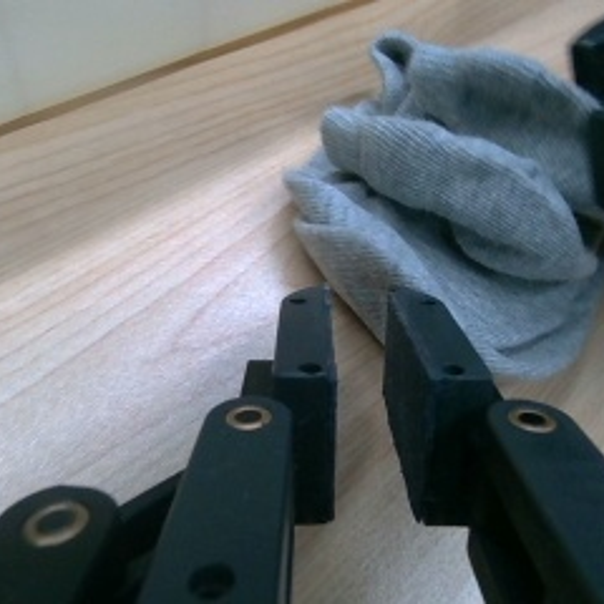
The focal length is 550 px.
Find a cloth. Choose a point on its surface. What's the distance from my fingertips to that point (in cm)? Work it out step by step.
Where the fingertips would meet: pixel (351, 338), depth ~ 11.4 cm
Cloth: pixel (444, 190), depth ~ 10.4 cm
Forward = object depth - fingertip depth = 10.4 - 11.4 = -1.0 cm
Right of the fingertips ~ 1.7 cm
Down from the fingertips ~ -2.9 cm
Distance = sqrt(forward**2 + right**2 + down**2) = sqrt((-1.0)**2 + 1.7**2 + (-2.9)**2) = 3.5 cm
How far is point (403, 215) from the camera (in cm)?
12.4
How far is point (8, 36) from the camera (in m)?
0.12
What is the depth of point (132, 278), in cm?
12.4
